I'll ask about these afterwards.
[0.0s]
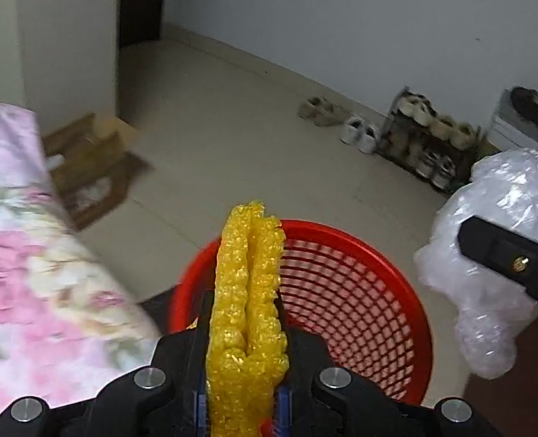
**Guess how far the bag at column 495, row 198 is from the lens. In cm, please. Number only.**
16

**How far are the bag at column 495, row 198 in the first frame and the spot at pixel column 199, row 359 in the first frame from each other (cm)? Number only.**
15

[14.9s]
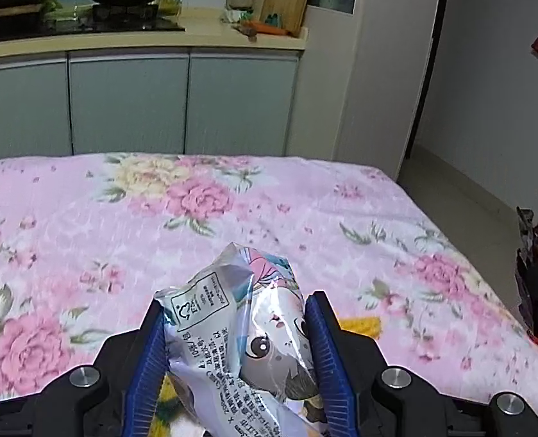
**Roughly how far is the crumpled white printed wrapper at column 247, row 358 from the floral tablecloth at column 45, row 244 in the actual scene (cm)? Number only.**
33

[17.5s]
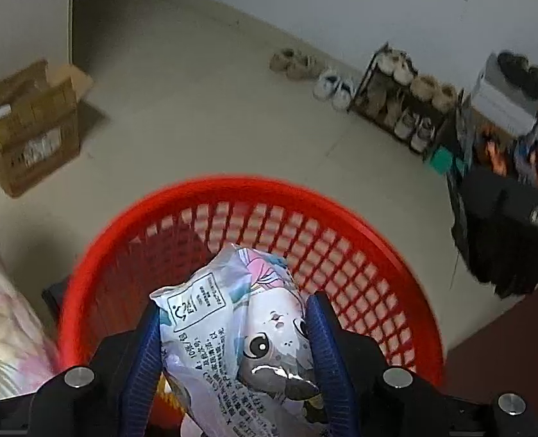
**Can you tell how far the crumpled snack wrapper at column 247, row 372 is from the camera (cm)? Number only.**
10

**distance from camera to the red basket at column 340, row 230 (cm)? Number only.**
26

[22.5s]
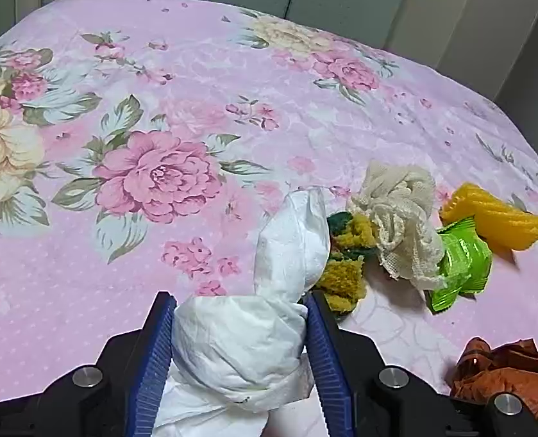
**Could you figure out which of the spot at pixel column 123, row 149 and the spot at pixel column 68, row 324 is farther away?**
spot at pixel column 123, row 149

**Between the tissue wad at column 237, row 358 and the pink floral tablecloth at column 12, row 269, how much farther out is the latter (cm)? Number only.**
5

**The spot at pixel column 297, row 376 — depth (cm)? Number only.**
11

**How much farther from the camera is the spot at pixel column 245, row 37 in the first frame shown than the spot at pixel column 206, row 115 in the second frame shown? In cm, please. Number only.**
81

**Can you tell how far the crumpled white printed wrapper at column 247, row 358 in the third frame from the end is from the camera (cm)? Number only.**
9

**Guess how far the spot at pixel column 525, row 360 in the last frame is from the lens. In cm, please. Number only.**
15

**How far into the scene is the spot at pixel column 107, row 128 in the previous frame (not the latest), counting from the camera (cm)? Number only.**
117

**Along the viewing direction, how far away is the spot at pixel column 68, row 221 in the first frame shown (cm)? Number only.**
29

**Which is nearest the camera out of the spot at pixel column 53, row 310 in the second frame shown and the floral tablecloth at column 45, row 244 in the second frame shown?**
spot at pixel column 53, row 310 in the second frame shown

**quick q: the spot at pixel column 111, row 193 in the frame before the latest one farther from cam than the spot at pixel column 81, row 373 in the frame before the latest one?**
Yes

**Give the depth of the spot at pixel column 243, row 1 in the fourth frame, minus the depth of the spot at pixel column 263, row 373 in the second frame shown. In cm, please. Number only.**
93

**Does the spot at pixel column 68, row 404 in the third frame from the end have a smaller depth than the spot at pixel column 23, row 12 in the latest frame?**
Yes

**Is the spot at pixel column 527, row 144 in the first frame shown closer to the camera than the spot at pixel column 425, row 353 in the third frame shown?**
No

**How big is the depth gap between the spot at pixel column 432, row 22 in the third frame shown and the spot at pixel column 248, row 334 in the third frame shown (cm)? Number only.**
133

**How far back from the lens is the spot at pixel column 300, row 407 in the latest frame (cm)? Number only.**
15

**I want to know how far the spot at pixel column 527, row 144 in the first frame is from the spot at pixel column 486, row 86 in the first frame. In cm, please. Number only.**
34

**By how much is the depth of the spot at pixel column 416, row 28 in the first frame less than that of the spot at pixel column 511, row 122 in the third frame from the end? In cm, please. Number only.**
36

